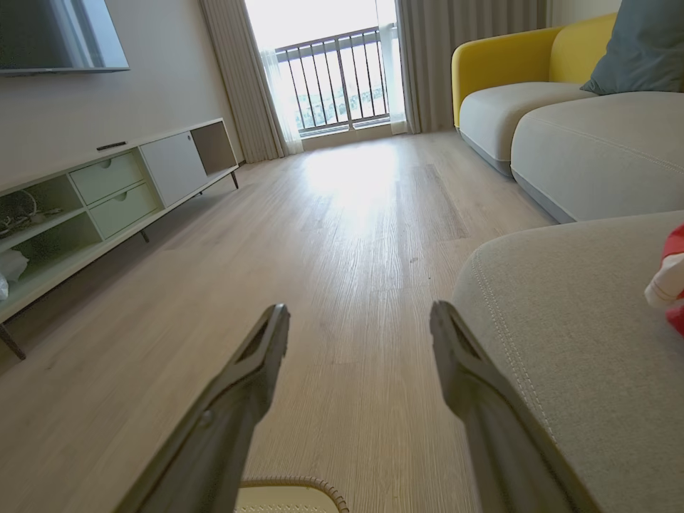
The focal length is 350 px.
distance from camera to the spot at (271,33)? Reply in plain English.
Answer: 3.17 m or so.
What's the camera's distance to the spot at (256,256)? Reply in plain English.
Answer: It's roughly 1.47 m from the lens.
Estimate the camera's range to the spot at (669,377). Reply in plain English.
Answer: Depth: 0.22 m.
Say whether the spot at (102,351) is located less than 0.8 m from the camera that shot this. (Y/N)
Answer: N
